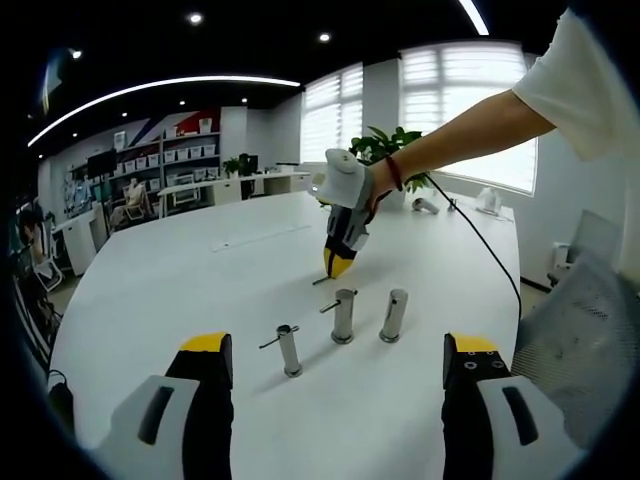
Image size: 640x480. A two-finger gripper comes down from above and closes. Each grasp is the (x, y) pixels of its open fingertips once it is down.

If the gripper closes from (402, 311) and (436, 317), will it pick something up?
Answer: No

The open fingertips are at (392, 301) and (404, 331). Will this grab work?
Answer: Yes

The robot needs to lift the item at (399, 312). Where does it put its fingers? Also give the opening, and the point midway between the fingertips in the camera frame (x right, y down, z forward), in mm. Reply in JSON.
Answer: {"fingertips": [[376, 312], [411, 319]], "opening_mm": 41, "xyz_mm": [66, 79, 218]}

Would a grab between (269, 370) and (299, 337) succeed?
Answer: Yes

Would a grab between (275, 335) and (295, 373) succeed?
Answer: Yes

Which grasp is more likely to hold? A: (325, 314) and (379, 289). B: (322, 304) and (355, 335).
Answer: B

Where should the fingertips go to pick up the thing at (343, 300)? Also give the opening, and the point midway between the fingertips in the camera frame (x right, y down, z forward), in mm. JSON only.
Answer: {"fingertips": [[304, 332], [370, 305]], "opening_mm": 84, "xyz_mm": [6, 80, 216]}

